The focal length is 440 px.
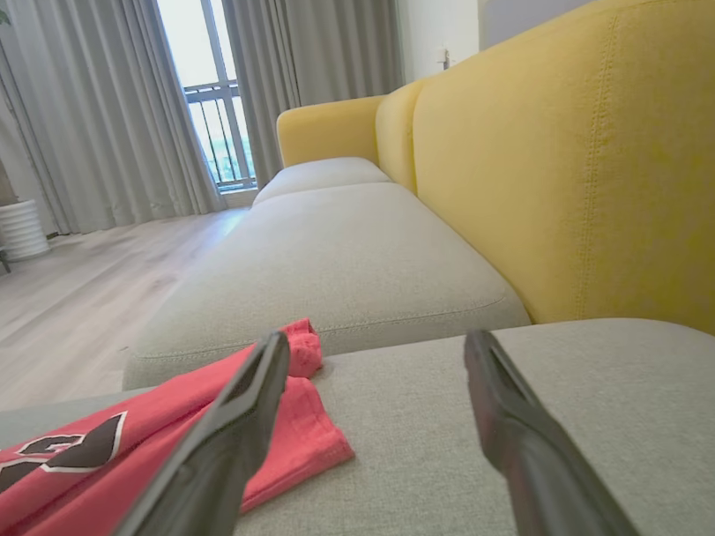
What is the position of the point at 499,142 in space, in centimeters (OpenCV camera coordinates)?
(21.9, -19.3, 68.3)

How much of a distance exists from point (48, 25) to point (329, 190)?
123.32 inches

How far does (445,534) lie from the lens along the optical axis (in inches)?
7.84

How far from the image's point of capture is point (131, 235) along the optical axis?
3195mm

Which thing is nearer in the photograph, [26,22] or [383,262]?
[383,262]

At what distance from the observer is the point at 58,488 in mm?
216

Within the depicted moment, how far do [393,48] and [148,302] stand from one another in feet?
8.65

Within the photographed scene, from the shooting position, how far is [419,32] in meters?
2.61

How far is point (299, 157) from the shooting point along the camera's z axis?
273.0 centimetres

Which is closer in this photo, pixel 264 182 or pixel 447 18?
pixel 447 18

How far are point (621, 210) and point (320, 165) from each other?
1959 mm

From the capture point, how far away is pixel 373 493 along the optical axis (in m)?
0.23

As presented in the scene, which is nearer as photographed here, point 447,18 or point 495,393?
point 495,393

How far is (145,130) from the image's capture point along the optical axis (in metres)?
3.47

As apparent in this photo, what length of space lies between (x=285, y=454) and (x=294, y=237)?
2.096 feet

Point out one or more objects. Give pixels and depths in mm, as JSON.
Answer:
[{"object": "yellow backrest", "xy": [617, 151], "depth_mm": 457}, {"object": "white ribbed pot", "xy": [22, 229], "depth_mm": 2837}]

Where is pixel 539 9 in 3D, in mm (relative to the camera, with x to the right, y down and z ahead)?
(480, -679, 1176)

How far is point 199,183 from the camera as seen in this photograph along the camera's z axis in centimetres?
358.0
